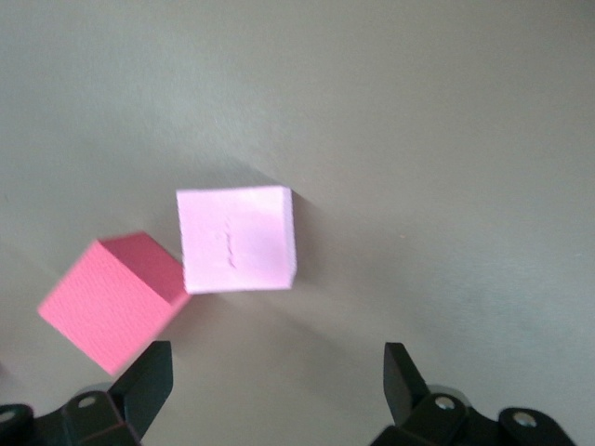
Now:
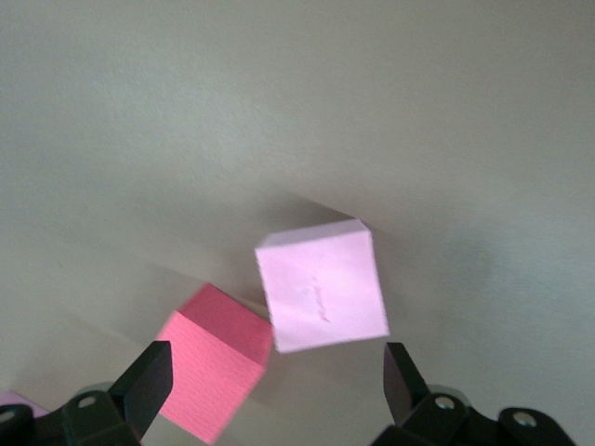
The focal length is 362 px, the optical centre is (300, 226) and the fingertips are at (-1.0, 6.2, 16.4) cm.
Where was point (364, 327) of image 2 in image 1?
[269, 278]
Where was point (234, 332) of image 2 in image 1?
[153, 272]
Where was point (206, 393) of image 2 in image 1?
[114, 323]
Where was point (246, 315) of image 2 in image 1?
[170, 262]
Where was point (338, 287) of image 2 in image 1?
[248, 237]
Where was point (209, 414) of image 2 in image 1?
[114, 344]
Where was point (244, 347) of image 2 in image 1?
[159, 286]
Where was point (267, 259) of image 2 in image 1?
[186, 201]
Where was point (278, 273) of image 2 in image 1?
[194, 216]
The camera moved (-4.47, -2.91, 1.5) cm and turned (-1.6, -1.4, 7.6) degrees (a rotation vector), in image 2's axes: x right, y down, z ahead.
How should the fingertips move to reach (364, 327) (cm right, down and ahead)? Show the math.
In image 1: (269, 278)
Lens distortion: small
With the camera's turn undone = (269, 278) rotated by (1.6, 1.4, -7.6) degrees = (284, 271)
Parallax in x = 284 − 364 = -80 px
Pixels from centre = 284 − 300 = -16 px
Depth = (focal length × move right − pixels from centre × move ahead) / parallax = (362 × (-4.47) − (-16) × 1.5) / (-80) = (-1618.14 − (-24)) / (-80) = -1594.14 / (-80) = 19.9 cm
Right of the camera = (x − centre x) × depth / focal length = (364 − 300) × 19.9 / 362 = 3.5 cm
Down from the camera = (y − centre y) × depth / focal length = (327 − 226) × 19.9 / 362 = 5.6 cm
Offset = (right, down, depth) − fingertips = (3.5, 5.6, 19.9) − (-1.0, 6.2, 16.4) = (4.5, -0.6, 3.5) cm
Is that point where the fingertips would close? no
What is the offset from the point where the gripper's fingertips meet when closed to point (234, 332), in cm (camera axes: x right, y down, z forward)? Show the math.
In image 1: (153, 272)
Lens distortion: small
With the camera's turn undone = (153, 272) rotated by (1.6, 1.4, -7.6) degrees = (170, 280)
Parallax in x = 170 − 234 = -64 px
Pixels from centre = 170 − 300 = -130 px
Depth = (focal length × move right − pixels from centre × move ahead) / parallax = (362 × (-4.47) − (-130) × 1.5) / (-64) = (-1618.14 − (-195)) / (-64) = -1423.14 / (-64) = 22.2 cm
Right of the camera = (x − centre x) × depth / focal length = (234 − 300) × 22.2 / 362 = -4.0 cm
Down from the camera = (y − centre y) × depth / focal length = (332 − 226) × 22.2 / 362 = 6.5 cm
Offset = (right, down, depth) − fingertips = (-4.0, 6.5, 22.2) − (-1.0, 6.2, 16.4) = (-3.0, 0.3, 5.8) cm
Is that point where the fingertips would close? no
